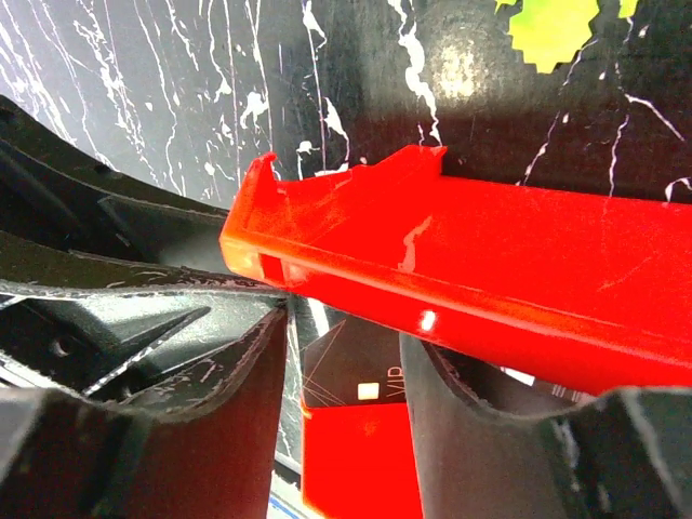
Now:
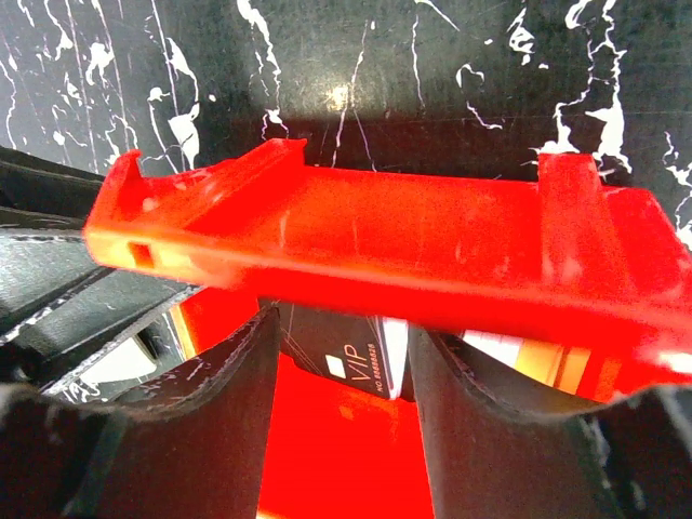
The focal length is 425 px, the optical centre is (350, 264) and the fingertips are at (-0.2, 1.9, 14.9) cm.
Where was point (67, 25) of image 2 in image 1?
[228, 73]
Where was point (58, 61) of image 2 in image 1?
[217, 103]
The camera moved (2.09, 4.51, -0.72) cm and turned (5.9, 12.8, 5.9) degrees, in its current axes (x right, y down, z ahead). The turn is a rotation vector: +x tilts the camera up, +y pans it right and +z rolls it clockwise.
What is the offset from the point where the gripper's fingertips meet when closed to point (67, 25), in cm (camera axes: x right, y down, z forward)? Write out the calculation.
In image 1: (228, 73)
Lens distortion: small
Without the rotation = (228, 73) rotated by (-5.9, -12.8, -5.9) degrees = (105, 127)
Disparity in y = 127 - 25 = 102 px
Pixels from centre = 127 - 264 = -137 px
Depth = (focal length × move down - pixels from centre × move ahead) / disparity = (425 × 4.51 - (-137) × (-0.72)) / 102 = (1916.75 - 98.64) / 102 = 1818.11 / 102 = 17.8 cm
Right of the camera ≈ -12.0 cm
Down from the camera ≈ -10.1 cm
From the fingertips = (right, down, depth) - fingertips = (-12.0, -10.1, 17.8) - (-0.2, 1.9, 14.9) = (-11.8, -12.0, 2.9) cm
Between the fingers? no
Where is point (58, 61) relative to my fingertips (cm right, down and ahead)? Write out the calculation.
In image 1: (217, 103)
Lens distortion: small
Without the rotation = (217, 103) rotated by (-5.9, -12.8, -5.9) degrees = (94, 158)
Disparity in y = 158 - 61 = 97 px
Pixels from centre = 158 - 264 = -106 px
Depth = (focal length × move down - pixels from centre × move ahead) / disparity = (425 × 4.51 - (-106) × (-0.72)) / 97 = (1916.75 - 76.32) / 97 = 1840.43 / 97 = 19.0 cm
Right of the camera ≈ -13.2 cm
Down from the camera ≈ -9.2 cm
From the fingertips = (right, down, depth) - fingertips = (-13.2, -9.2, 19.0) - (-0.2, 1.9, 14.9) = (-13.0, -11.1, 4.1) cm
Between the fingers? no
